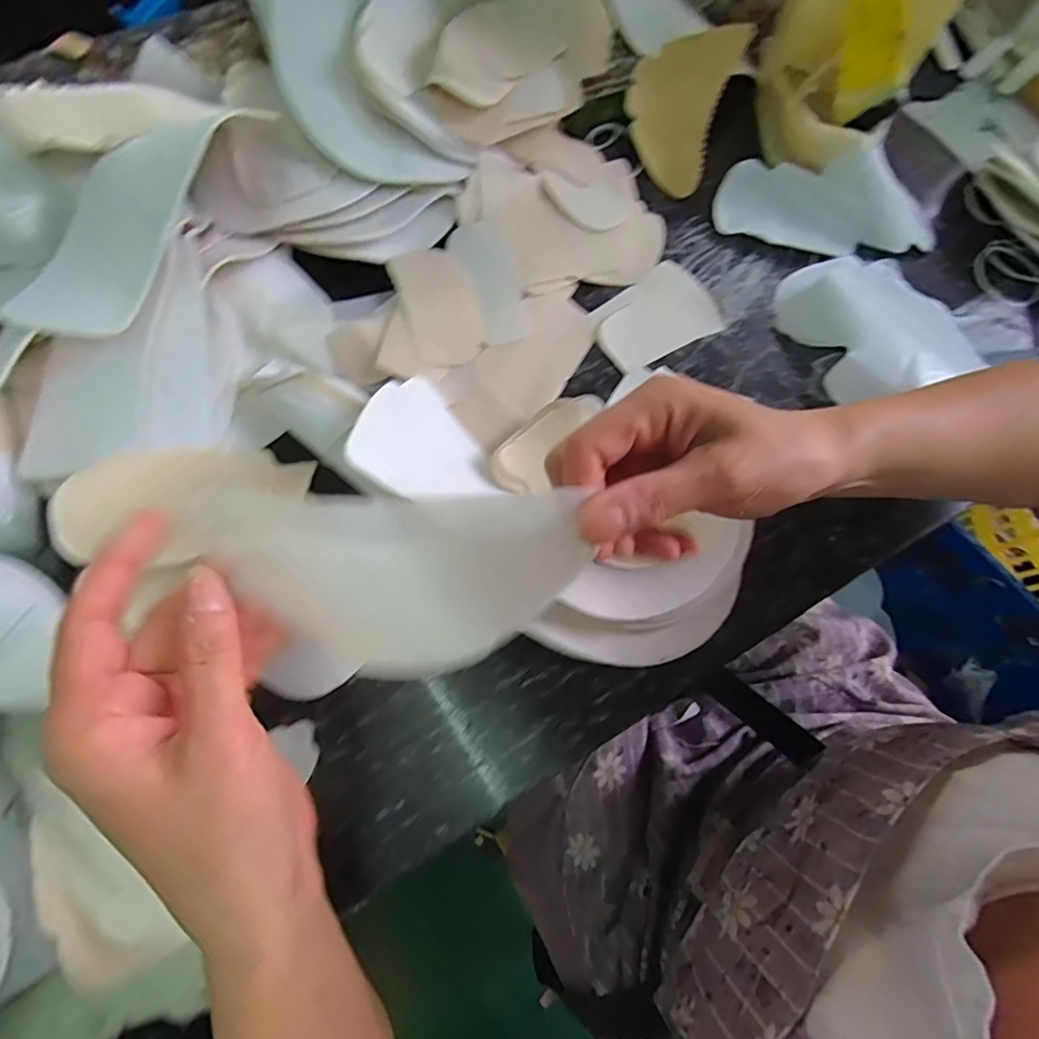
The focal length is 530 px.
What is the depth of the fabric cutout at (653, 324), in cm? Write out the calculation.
Edge pixels: (598, 345), (708, 292)
Actual size ~ 9.1 cm
Size in pixels = sqrt((708 - 598)**2 + (345 - 292)**2) = 122 px
Distance = focal length * actual size / size in pixels = 530 * 9.1 / 122 = 39.5 cm
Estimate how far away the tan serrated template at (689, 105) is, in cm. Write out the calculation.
Edge pixels: (742, 23), (675, 199)
Actual size ~ 15.1 cm
Size in pixels = sqrt((742 - 675)**2 + (199 - 23)**2) = 188 px
Distance = focal length * actual size / size in pixels = 530 * 15.1 / 188 = 42.6 cm
